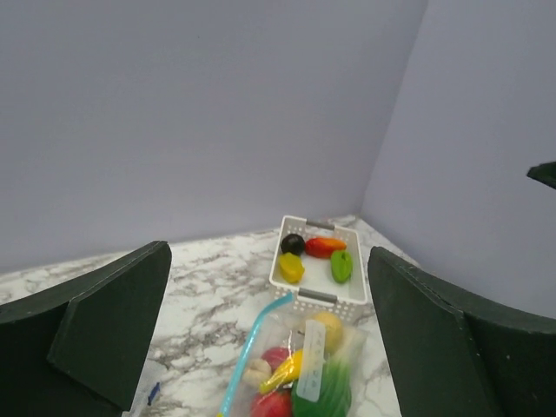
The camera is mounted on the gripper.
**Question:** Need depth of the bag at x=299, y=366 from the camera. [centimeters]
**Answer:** 51.0 cm

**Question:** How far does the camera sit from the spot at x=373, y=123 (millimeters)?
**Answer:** 1037 mm

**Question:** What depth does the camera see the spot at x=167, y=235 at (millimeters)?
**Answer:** 869 mm

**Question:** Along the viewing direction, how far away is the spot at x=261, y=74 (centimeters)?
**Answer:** 77.0 cm

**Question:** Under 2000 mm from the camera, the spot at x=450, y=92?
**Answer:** yes

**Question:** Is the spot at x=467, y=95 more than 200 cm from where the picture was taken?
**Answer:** no

